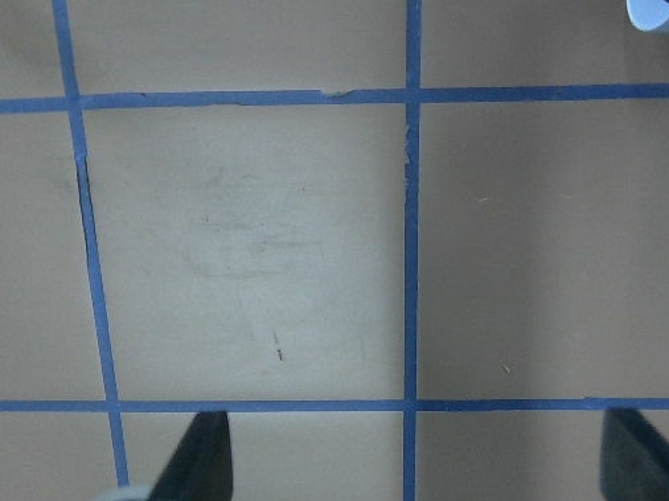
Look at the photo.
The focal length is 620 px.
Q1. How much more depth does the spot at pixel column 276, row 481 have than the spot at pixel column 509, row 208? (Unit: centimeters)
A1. 7

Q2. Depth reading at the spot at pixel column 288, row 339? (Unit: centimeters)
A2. 48

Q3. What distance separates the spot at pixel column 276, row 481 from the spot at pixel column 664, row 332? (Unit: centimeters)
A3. 33

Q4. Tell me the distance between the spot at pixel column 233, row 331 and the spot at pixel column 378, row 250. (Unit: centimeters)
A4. 13

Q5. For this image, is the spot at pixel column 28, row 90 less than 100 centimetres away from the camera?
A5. yes

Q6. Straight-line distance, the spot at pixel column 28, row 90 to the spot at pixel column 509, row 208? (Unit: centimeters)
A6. 35

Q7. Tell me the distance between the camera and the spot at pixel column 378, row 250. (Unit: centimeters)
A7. 46

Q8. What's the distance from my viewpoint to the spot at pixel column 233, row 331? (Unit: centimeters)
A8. 48

